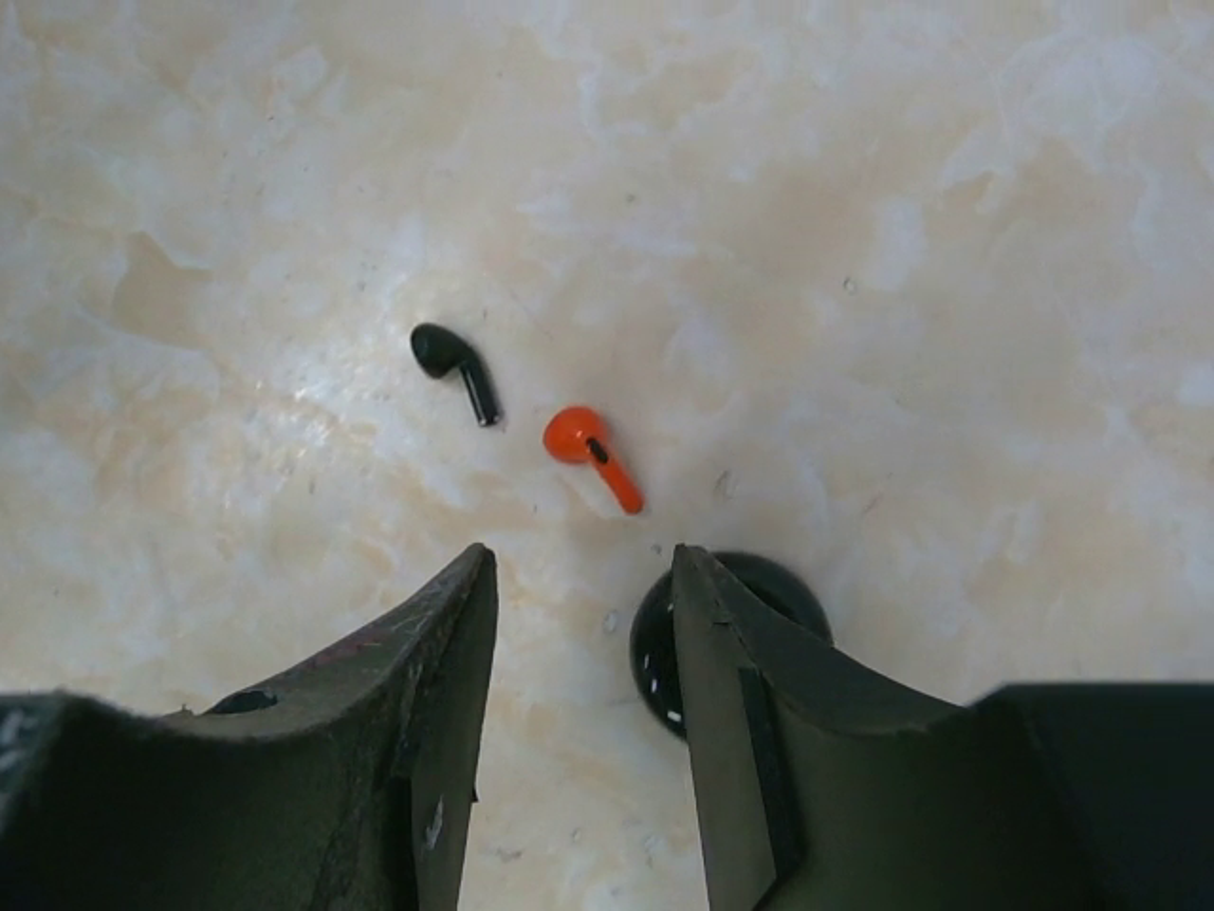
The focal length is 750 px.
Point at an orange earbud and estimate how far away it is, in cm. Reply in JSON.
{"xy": [588, 452], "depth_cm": 19.1}
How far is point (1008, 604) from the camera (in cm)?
18.6
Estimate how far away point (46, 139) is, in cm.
23.0
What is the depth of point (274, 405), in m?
0.215
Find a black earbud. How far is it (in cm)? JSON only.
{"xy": [450, 359], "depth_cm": 20.1}
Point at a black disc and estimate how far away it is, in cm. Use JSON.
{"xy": [651, 655], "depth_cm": 18.1}
